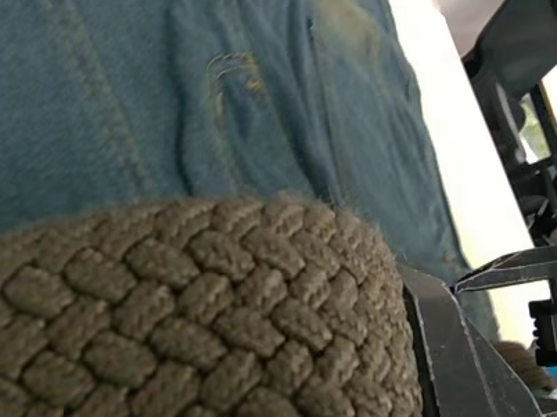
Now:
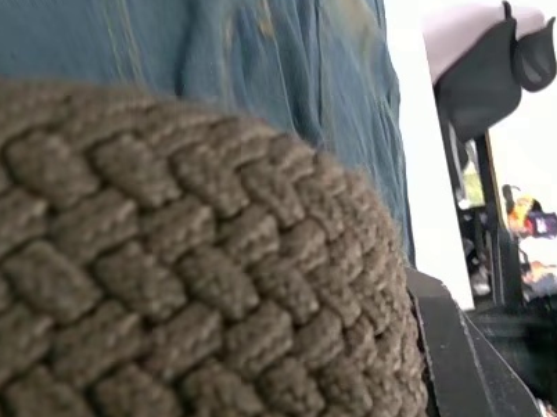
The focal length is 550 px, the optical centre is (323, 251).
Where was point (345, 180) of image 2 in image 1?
moved
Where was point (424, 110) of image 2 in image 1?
[455, 88]
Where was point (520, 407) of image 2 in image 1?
on the gripper
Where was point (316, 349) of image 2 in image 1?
moved
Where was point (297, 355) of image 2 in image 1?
moved
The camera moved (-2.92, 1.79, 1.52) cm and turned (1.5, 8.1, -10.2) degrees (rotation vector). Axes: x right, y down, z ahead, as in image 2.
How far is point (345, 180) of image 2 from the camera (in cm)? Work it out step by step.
In image 1: it moved, so can't triangulate
Depth by eye ~ 6.4 cm
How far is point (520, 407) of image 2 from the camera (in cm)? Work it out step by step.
In image 1: it moves with the camera, so can't triangulate
Depth by eye ~ 6.7 cm
